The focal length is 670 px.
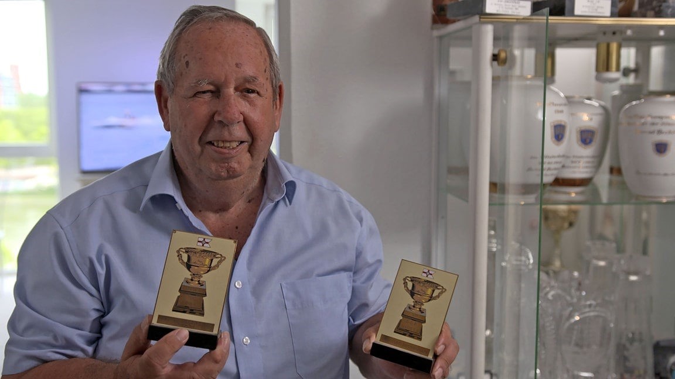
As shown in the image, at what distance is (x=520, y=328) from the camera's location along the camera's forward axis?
1454 millimetres

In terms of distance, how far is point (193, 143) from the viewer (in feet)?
3.96

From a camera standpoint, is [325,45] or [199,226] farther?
[325,45]

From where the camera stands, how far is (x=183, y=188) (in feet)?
4.35

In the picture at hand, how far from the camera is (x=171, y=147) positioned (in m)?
1.32

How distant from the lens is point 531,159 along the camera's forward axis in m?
1.40

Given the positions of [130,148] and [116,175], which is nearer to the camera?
[116,175]

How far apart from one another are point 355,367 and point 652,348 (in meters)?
0.78

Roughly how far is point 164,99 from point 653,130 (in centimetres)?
108

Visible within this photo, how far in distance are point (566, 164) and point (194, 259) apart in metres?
0.92

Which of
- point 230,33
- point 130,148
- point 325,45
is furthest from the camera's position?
point 130,148

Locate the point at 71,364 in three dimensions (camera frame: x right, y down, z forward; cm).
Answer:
(-45, 30, 113)

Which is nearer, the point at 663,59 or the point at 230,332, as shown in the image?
the point at 230,332

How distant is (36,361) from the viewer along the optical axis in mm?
1156

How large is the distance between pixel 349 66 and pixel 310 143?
223 millimetres

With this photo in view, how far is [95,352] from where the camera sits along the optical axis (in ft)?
4.01

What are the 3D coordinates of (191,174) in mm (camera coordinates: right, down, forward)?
(-276, -28, 1268)

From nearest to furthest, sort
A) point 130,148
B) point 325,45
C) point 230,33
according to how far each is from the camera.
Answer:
point 230,33
point 325,45
point 130,148

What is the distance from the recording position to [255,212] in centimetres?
138

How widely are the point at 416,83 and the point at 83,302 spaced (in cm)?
100

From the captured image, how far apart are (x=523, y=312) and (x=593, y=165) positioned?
0.40 metres

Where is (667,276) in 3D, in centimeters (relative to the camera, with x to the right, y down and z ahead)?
(90, 24, 183)

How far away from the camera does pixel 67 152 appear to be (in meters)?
5.64
